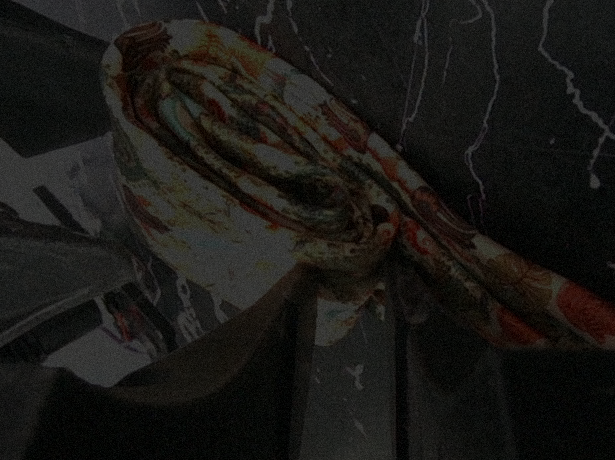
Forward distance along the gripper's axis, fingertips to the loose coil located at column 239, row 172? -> 1.1 centimetres.
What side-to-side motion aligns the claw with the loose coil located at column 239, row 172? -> 2.5 centimetres left.
